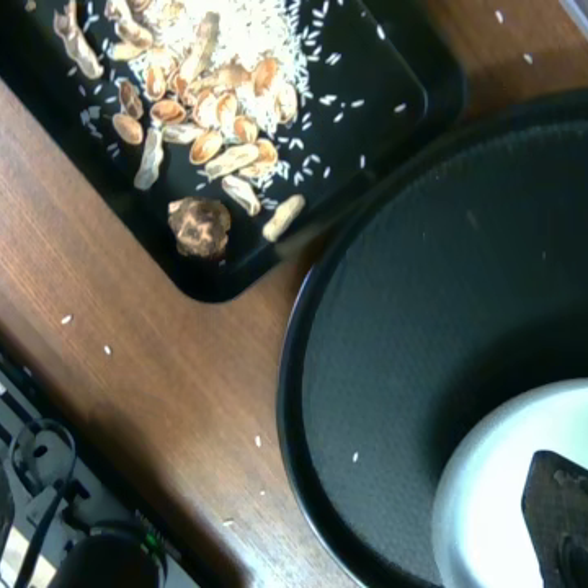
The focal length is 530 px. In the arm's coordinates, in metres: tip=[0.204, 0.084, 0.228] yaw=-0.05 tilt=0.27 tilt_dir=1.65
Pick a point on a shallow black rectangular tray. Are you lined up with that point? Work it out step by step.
Shallow black rectangular tray: at (396, 67)
Spot straight below the gripper: (285, 278)
Offset right in the picture ~ 0.062 m
Offset up in the picture ~ 0.123 m
Picture right, in the arm's axes = (cos(yaw), sin(yaw)) = (cos(-0.05), sin(-0.05)) = (0.999, -0.050)
Picture up, in the arm's axes = (-sin(yaw), cos(yaw)) = (0.050, 0.999)
Move = offset right * picture right + offset up * picture up = 0.062 * (0.999, -0.050) + 0.123 * (0.050, 0.999) = (0.068, 0.120) m
Target = tip + move = (0.204, 0.084) + (0.068, 0.120) = (0.272, 0.204) m
Length of the move = sqrt(0.068**2 + 0.120**2) = 0.138 m
Lined up (within 0.02 m)? 0.138 >= 0.02, so no
